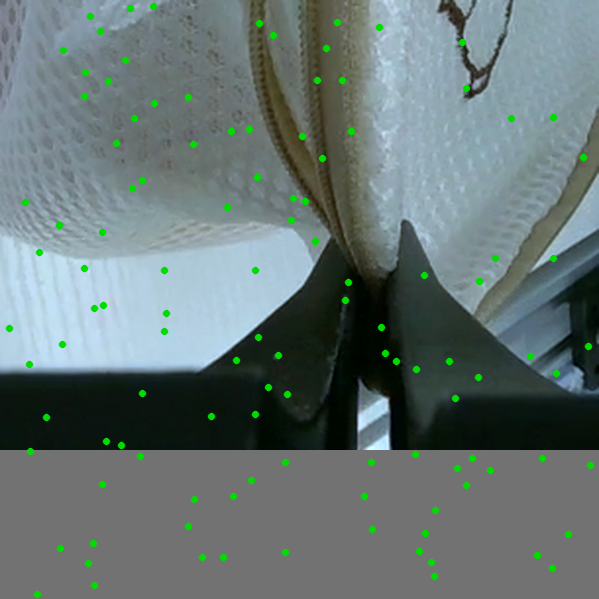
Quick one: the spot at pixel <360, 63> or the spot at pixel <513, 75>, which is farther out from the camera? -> I think the spot at pixel <513, 75>.
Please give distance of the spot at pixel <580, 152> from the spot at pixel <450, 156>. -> 7.2 cm
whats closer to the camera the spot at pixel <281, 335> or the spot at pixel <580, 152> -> The spot at pixel <281, 335>, by the look of it.
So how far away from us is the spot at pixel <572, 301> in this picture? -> It's about 43.3 cm away.
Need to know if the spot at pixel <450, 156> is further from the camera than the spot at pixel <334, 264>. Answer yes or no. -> Yes.
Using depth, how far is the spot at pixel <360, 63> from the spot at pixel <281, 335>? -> Straight line: 3.9 cm.
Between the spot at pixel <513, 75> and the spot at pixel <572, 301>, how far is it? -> Roughly 30.3 cm in a straight line.
